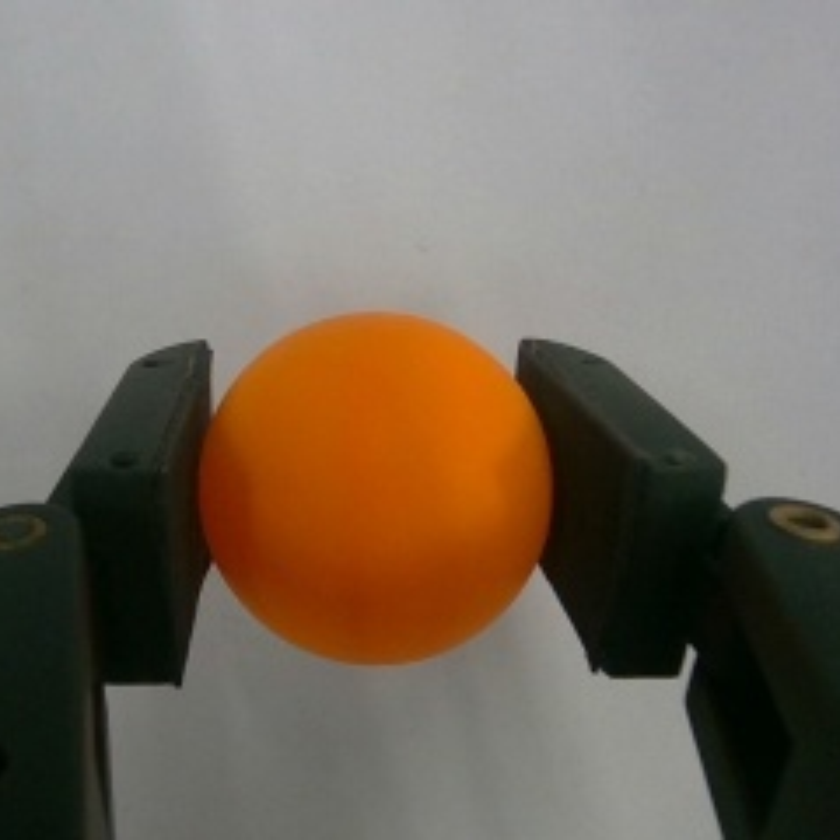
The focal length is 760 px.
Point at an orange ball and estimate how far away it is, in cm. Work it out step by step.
Location: (376, 481)
Endpoints: (376, 316), (376, 663)
Apparent size = 663 - 316 = 347 px
True size ≈ 4.2 cm
Distance from the camera = focal length · true size / apparent size = 760 · 4.2 / 347 = 9.2 cm
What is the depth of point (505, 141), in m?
0.137
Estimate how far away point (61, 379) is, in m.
0.137
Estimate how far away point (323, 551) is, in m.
0.084
